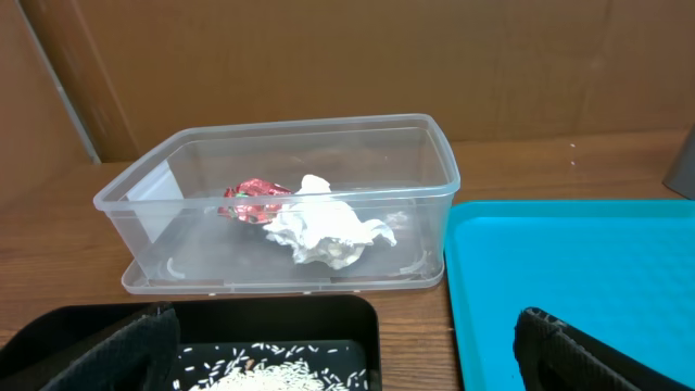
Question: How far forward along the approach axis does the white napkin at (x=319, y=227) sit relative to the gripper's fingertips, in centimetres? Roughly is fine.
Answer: 18 centimetres

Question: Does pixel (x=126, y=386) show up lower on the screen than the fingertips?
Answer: yes

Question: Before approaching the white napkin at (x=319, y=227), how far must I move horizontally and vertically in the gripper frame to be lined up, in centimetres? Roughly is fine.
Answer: left 2 centimetres / down 8 centimetres

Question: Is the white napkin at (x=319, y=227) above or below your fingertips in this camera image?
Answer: above

